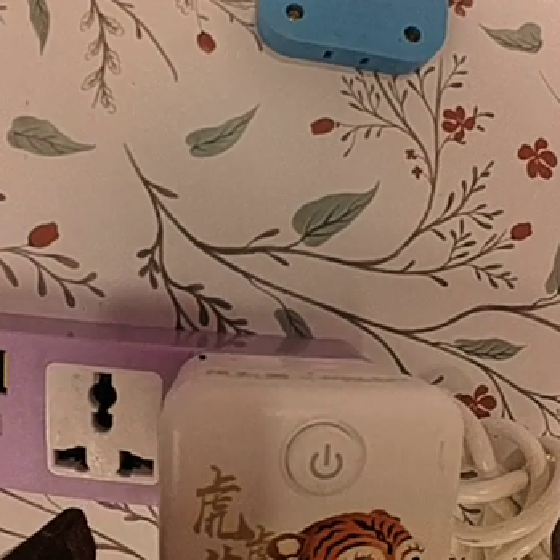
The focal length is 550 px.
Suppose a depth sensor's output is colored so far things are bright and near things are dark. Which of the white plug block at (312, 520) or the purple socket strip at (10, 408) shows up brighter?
the purple socket strip
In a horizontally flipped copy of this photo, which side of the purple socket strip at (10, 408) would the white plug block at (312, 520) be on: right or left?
left
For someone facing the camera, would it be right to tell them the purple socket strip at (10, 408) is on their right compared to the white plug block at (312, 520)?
yes
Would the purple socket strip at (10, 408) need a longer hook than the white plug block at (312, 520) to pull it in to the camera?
yes
